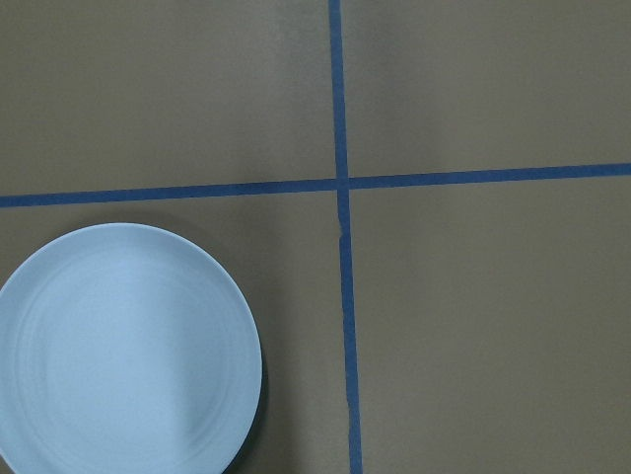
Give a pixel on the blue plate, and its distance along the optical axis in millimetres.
124,351, 387 millimeters
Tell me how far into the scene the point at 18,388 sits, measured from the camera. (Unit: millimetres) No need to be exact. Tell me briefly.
380 millimeters or so.
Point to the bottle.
I don't see a bottle.
